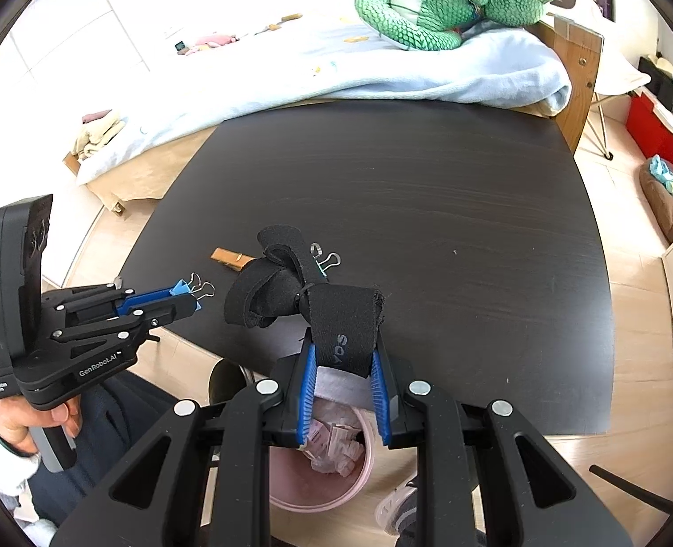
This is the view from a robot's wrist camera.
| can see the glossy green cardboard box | No |
